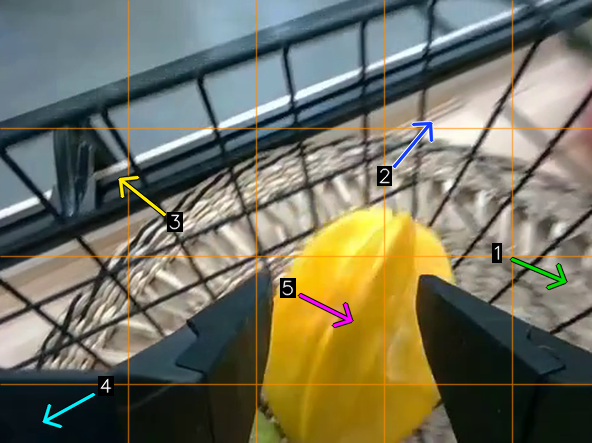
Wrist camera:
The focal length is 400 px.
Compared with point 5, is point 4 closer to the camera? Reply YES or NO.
YES
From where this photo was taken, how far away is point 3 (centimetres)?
25.8 centimetres
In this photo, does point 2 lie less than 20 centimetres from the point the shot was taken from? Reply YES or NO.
NO
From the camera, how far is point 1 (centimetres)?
21.1 centimetres
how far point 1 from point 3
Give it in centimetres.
27.0 centimetres
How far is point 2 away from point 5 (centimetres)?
19.0 centimetres
